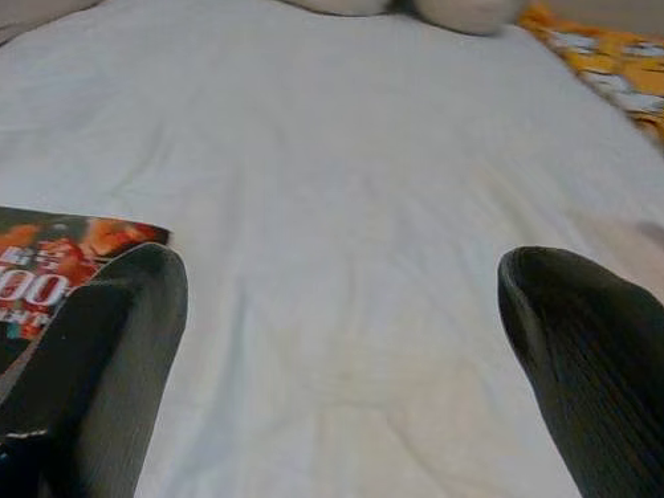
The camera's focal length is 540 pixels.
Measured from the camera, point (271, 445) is 26.1 cm away.
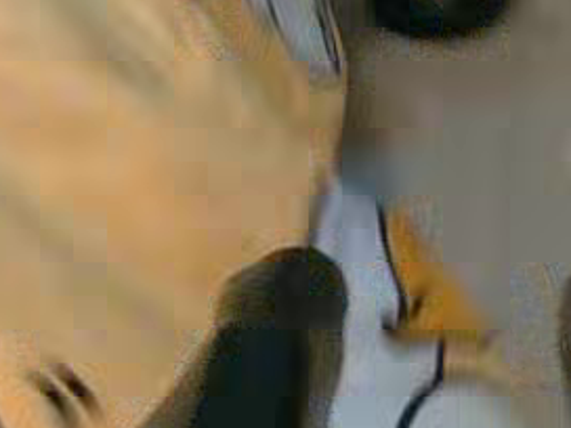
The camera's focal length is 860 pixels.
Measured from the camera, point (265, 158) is 39.5 cm away.
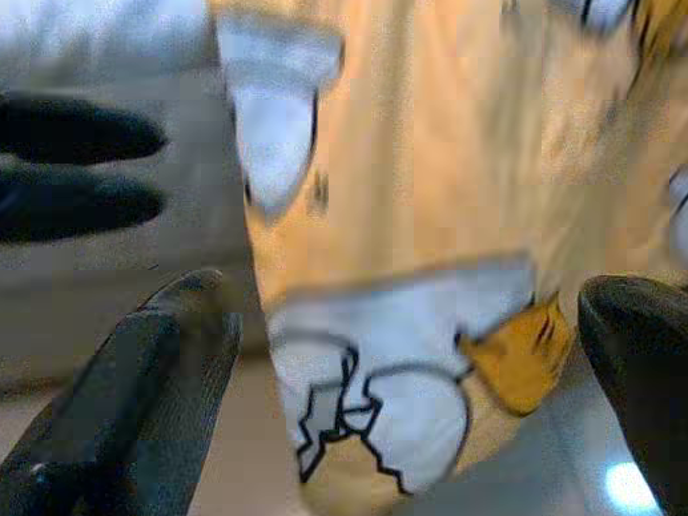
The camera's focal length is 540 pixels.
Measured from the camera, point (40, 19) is 43.4 cm away.
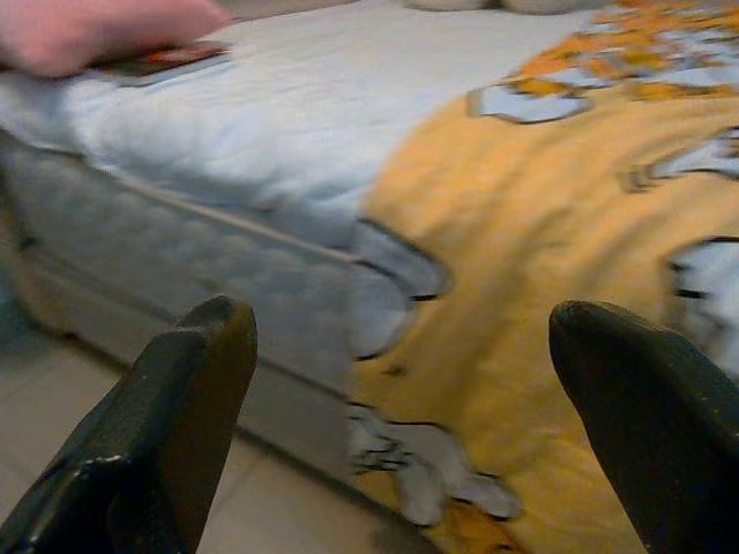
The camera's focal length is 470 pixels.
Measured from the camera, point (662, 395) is 6.9 cm away.
